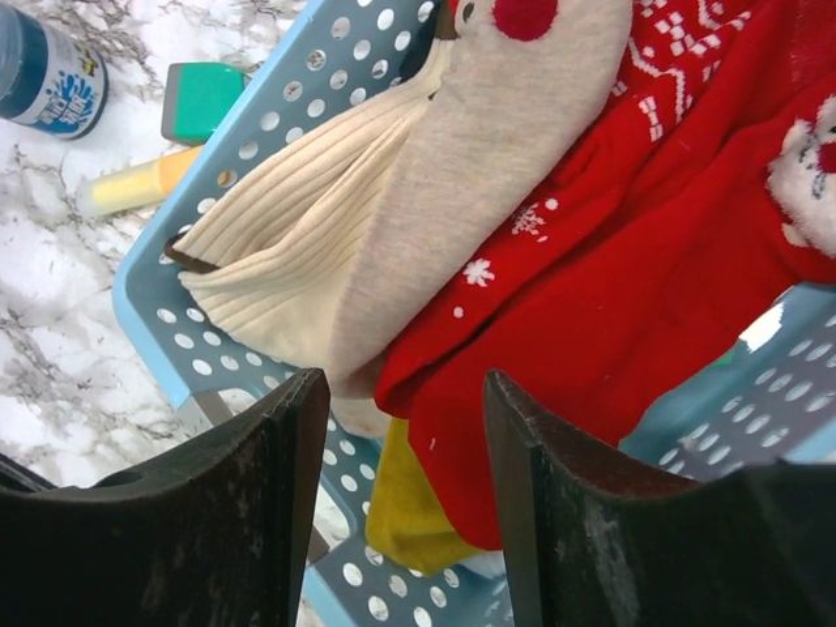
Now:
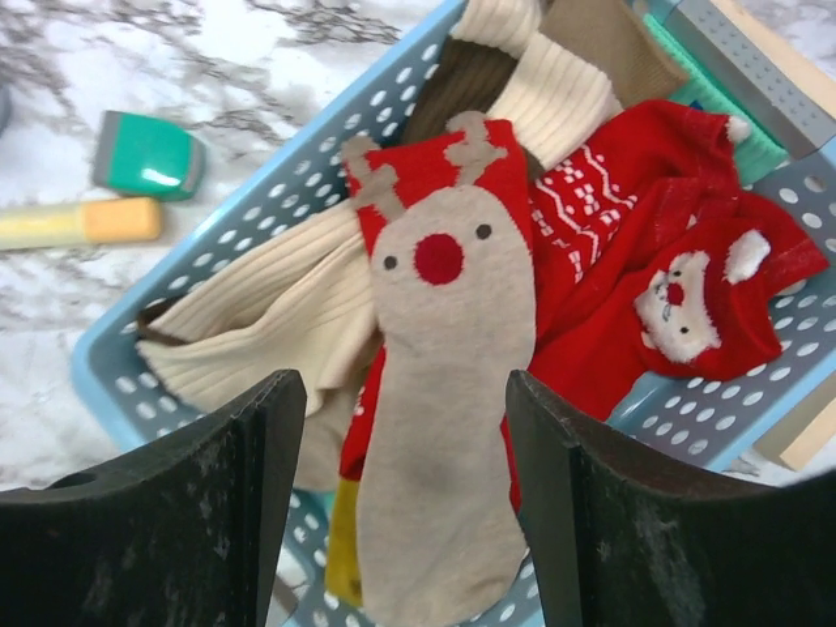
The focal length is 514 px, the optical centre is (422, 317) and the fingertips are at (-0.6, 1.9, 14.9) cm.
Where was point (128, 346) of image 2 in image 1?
[171, 278]
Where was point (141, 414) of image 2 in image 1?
[179, 344]
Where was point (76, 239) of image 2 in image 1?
[157, 195]
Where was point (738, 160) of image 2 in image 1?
out of view
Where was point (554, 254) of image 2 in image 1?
[615, 104]
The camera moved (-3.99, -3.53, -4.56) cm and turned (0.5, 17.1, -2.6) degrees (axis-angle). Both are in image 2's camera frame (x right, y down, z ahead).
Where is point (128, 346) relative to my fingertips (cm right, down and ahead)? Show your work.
Match in image 1: (171, 278)
Lens distortion: small
Without the rotation = (171, 278) rotated by (-0.5, -17.1, 2.6) degrees = (-56, 256)
Shift in x = -56 − 128 = -184 px
Pixels from centre = -56 − 422 = -478 px
Depth = (focal length × move right − pixels from centre × move ahead) ÷ shift = (514 × (-3.99) − (-478) × (-4.56)) ÷ (-184) = (-2050.86 − 2179.68) ÷ (-184) = -4230.54 ÷ (-184) = 23.0 cm
Right of the camera = (x − centre x) × depth ÷ focal length = (128 − 422) × 23.0 ÷ 514 = -13.2 cm
Down from the camera = (y − centre y) × depth ÷ focal length = (346 − 317) × 23.0 ÷ 514 = 1.3 cm
Offset = (right, down, depth) − fingertips = (-13.2, 1.3, 23.0) − (-0.6, 1.9, 14.9) = (-12.6, -0.6, 8.1) cm
Between the fingers? no
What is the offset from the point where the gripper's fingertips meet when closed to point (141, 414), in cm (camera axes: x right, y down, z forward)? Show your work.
Match in image 1: (179, 344)
Lens distortion: small
Without the rotation = (179, 344) rotated by (-0.5, -17.1, 2.6) degrees = (-49, 338)
Shift in x = -49 − 141 = -190 px
Pixels from centre = -49 − 422 = -471 px
Depth = (focal length × move right − pixels from centre × move ahead) ÷ shift = (514 × (-3.99) − (-471) × (-4.56)) ÷ (-190) = (-2050.86 − 2147.76) ÷ (-190) = -4198.62 ÷ (-190) = 22.1 cm
Right of the camera = (x − centre x) × depth ÷ focal length = (141 − 422) × 22.1 ÷ 514 = -12.1 cm
Down from the camera = (y − centre y) × depth ÷ focal length = (414 − 317) × 22.1 ÷ 514 = 4.2 cm
Offset = (right, down, depth) − fingertips = (-12.1, 4.2, 22.1) − (-0.6, 1.9, 14.9) = (-11.5, 2.3, 7.2) cm
Between the fingers? no
